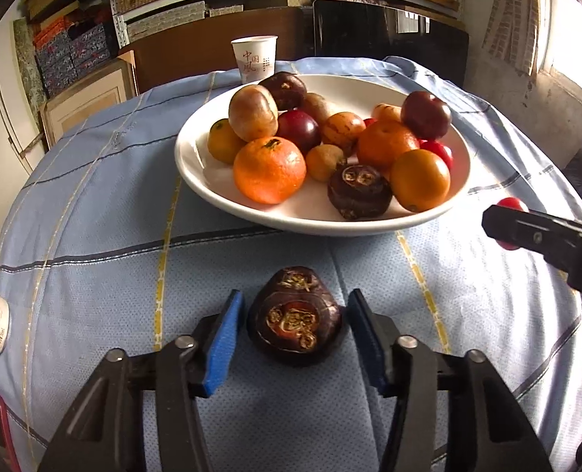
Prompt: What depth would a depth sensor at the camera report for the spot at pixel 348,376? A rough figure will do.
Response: 103mm

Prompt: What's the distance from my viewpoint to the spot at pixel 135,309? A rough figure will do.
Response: 125mm

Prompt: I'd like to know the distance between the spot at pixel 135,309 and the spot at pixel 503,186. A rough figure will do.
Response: 343mm

